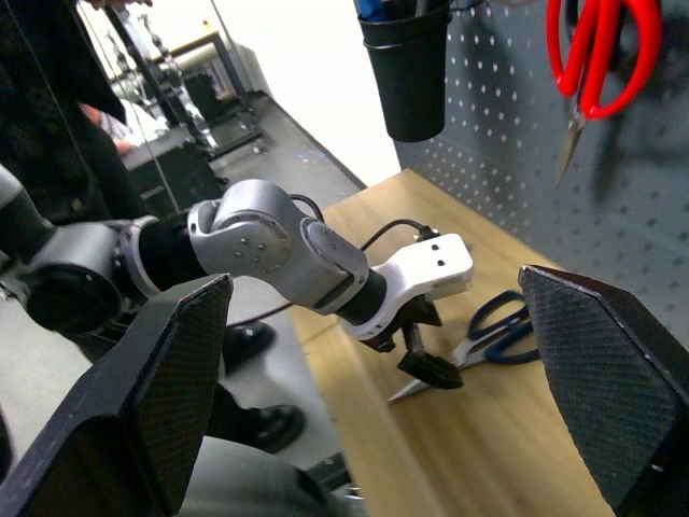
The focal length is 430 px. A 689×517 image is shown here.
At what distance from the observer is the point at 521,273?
10.6 centimetres

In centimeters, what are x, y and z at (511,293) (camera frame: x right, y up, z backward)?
(18.1, -3.7, -44.5)

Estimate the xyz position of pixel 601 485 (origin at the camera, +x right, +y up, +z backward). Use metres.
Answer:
(0.046, -0.040, -0.074)

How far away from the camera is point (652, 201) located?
303 mm

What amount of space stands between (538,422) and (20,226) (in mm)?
403

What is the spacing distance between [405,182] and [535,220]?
29.1 centimetres

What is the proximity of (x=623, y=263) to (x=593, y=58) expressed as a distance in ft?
0.623

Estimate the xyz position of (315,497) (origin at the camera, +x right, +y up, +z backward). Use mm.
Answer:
(-28, -287, -505)

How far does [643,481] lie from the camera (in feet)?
0.211

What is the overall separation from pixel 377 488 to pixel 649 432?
33.4 cm

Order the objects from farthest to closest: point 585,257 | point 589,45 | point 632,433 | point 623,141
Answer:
1. point 585,257
2. point 623,141
3. point 589,45
4. point 632,433

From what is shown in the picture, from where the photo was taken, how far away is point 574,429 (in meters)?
0.082

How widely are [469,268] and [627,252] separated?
140 millimetres

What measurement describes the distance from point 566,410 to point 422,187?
0.621 metres

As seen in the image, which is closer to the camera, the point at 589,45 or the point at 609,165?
the point at 589,45

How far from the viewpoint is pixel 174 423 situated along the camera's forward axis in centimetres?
6.9

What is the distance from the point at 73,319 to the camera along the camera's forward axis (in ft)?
0.923

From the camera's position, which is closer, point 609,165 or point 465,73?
point 609,165

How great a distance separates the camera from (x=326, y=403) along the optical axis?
436 millimetres

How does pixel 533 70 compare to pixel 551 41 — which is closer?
pixel 551 41

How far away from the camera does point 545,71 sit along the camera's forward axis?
0.334 meters

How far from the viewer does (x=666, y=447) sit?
0.201ft

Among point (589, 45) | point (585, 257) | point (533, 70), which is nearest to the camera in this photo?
point (589, 45)
